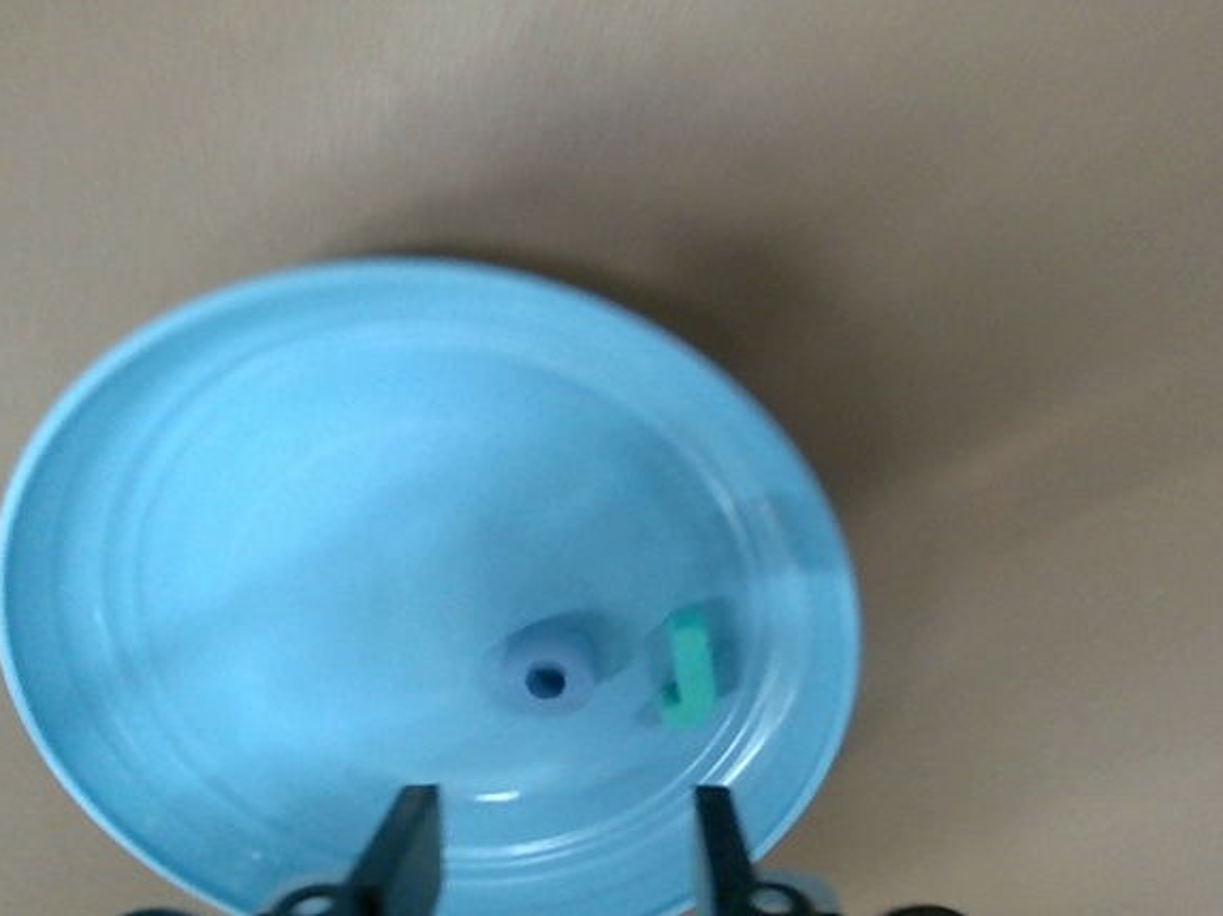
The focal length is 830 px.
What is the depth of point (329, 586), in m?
0.203
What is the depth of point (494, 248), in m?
0.174
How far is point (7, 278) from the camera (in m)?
0.173
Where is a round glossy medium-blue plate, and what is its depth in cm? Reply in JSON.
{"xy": [370, 528], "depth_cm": 19.6}
